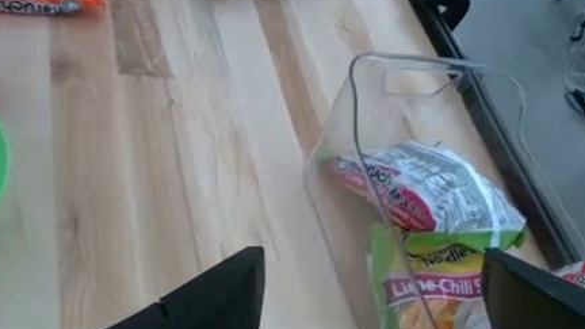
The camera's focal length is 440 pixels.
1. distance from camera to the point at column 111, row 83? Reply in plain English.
Maybe 0.340 m.
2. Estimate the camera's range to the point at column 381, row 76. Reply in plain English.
I'd say 0.311 m.
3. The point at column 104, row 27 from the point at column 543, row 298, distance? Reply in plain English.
The distance is about 0.374 m.
